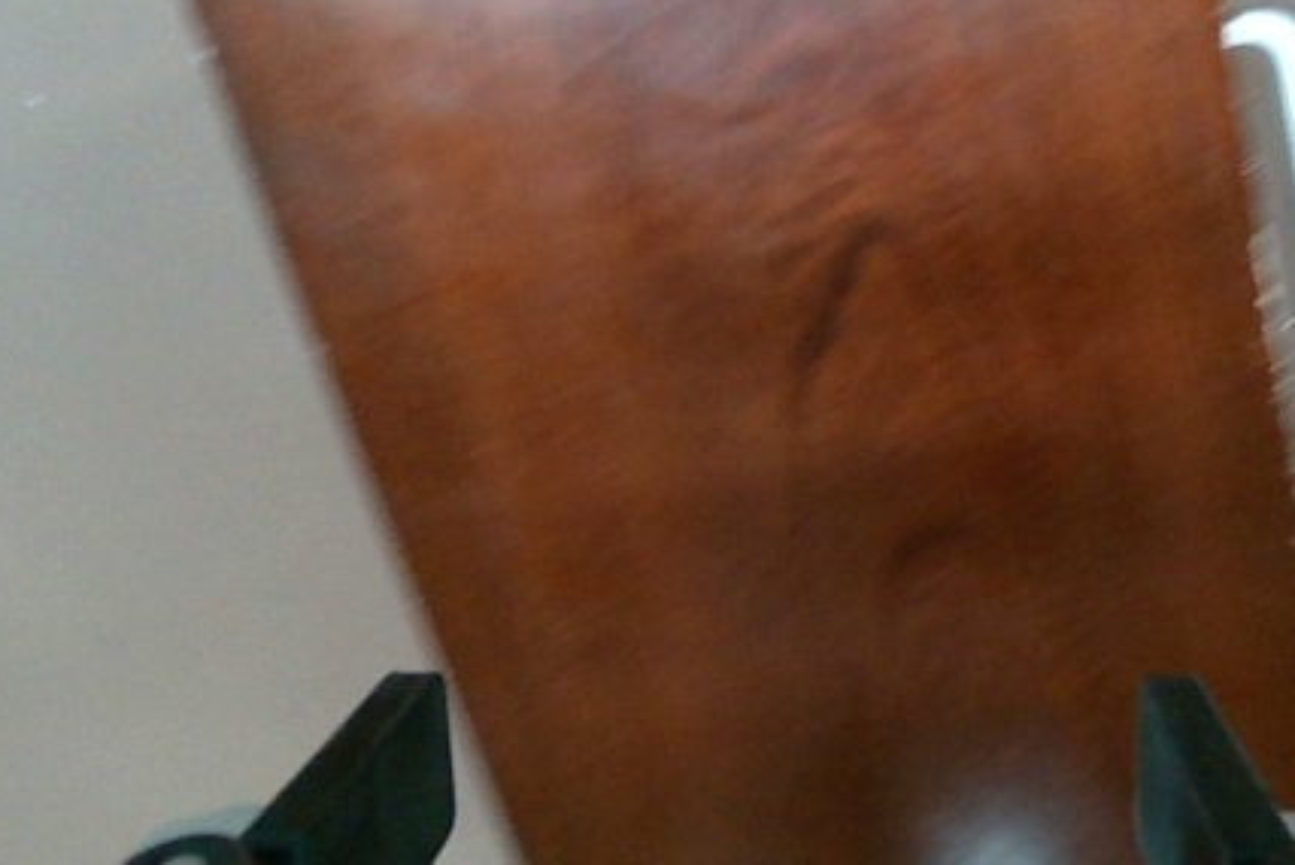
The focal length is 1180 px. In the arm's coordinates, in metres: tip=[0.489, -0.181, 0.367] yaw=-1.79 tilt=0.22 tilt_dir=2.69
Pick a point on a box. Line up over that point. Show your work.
Box: pixel (780, 338)
Where the gripper would land: (812, 366)
Error right in the image ≈ -0.008 m
Error up in the image ≈ 0.007 m
Image right, in the arm's axes = (cos(yaw), sin(yaw)) = (cos(-1.79), sin(-1.79)) = (-0.217, -0.976)
Image up, in the arm's axes = (-sin(yaw), cos(yaw)) = (0.976, -0.217)
Move = error right × image right + error up × image up = -0.008 × (-0.217, -0.976) + 0.007 × (0.976, -0.217) = (0.009, 0.006) m
Goal = tip + move = (0.489, -0.181) + (0.009, 0.006) = (0.498, -0.175) m
Length of the move = √(0.009² + 0.006²) = 0.011 m
Lined up already (within 0.02 m)? 0.011 < 0.02, so yes
